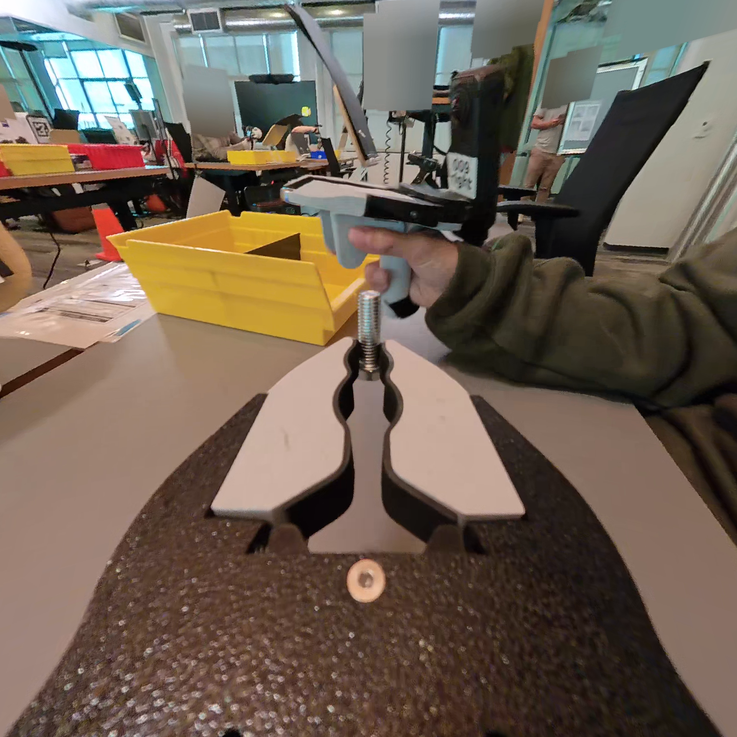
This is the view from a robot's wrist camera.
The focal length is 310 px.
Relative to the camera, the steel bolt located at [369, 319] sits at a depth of 0.125 m.
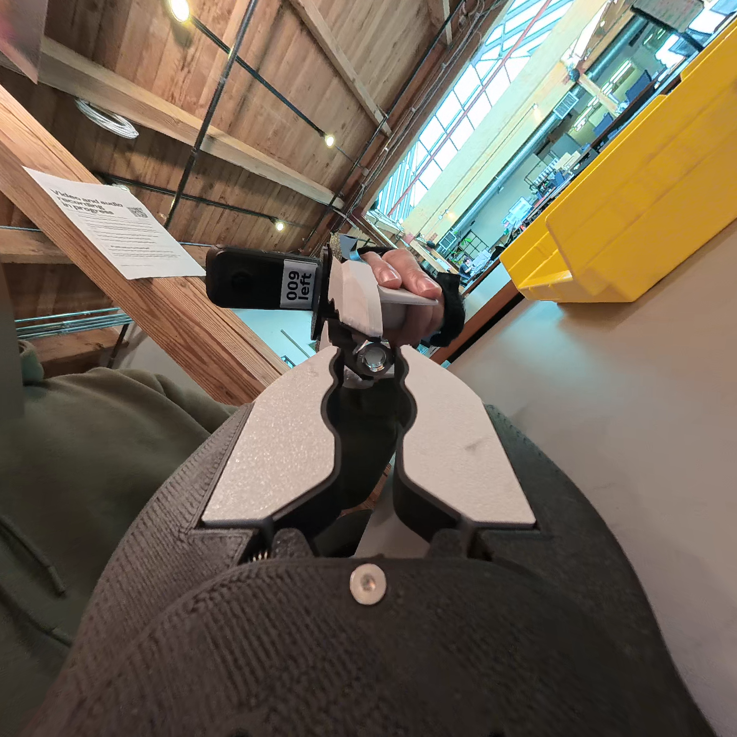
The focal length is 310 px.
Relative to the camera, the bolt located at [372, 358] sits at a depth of 0.137 m.
